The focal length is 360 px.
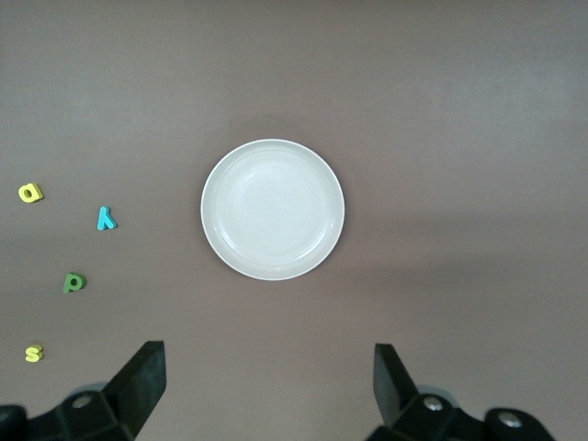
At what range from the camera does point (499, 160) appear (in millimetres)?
510

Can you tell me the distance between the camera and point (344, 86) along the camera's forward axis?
48.6 cm

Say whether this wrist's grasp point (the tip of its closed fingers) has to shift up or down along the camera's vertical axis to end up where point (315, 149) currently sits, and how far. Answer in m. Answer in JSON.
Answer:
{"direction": "up", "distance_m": 0.162}

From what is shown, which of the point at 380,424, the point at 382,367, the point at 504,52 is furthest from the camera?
the point at 380,424

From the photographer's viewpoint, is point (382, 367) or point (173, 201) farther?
point (173, 201)

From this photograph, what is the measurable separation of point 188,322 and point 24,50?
17.25 inches

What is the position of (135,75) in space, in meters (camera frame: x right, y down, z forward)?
(-0.218, -0.198, 0.477)

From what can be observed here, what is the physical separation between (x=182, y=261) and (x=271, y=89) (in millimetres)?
279

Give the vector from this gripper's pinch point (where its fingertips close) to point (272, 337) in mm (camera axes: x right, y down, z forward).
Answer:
(-26, 121, 390)

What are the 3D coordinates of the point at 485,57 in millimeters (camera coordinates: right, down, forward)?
(260, -226, 483)

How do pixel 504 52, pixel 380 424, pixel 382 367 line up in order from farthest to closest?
pixel 380 424, pixel 504 52, pixel 382 367

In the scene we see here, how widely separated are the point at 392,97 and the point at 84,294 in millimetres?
538

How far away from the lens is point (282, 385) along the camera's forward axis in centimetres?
56.9

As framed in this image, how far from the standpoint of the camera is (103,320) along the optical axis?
0.544 m

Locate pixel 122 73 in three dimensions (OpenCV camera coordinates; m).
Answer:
(-0.235, -0.201, 0.477)

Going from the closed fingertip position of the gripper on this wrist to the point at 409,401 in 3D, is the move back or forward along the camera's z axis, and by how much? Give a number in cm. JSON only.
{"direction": "back", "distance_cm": 5.4}

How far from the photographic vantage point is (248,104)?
1.602 ft

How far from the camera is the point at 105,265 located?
1.730 ft

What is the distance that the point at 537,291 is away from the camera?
549 mm

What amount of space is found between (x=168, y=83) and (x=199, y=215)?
7.32 inches

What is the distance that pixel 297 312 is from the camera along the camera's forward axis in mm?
547

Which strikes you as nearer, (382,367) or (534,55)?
(382,367)

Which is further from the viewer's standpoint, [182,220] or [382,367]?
[182,220]

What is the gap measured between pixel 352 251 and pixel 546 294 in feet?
1.035

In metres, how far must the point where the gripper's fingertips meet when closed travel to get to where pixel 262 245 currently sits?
0.359

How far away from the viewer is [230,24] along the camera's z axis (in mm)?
469

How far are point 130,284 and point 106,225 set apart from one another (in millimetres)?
95
